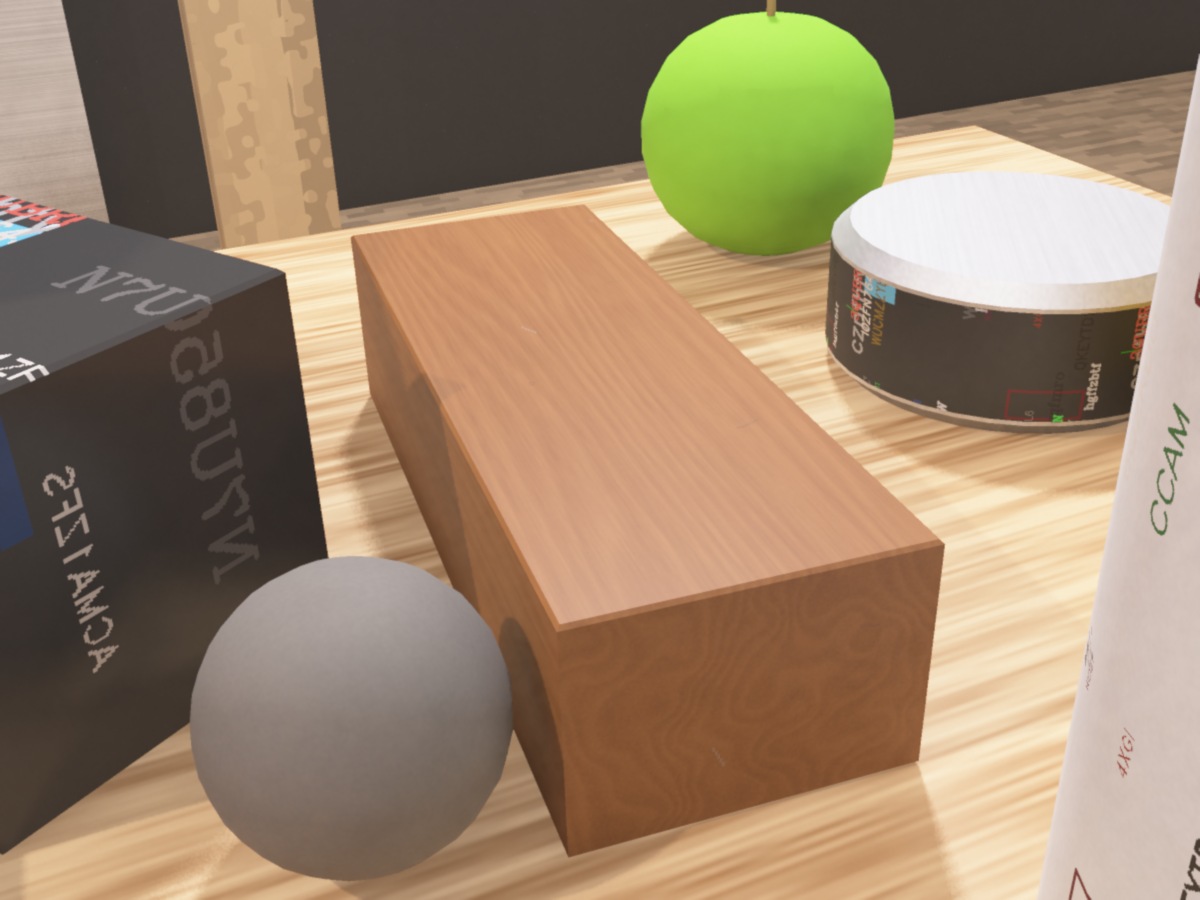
whether the ball @ <351, 718> is farther from the viewer than the block @ <643, 528> No.
whether the spot at pixel <1143, 489> is farther from the viewer than the can @ <996, 298> No.
whether the spot at pixel <1143, 778> is farther from the viewer than the spot at pixel <315, 707> No.
whether the spot at pixel <765, 749> is farther from the viewer than the spot at pixel <469, 78> No.
I want to know how far the spot at pixel <780, 538> is from the camera. Around 17.9 centimetres.
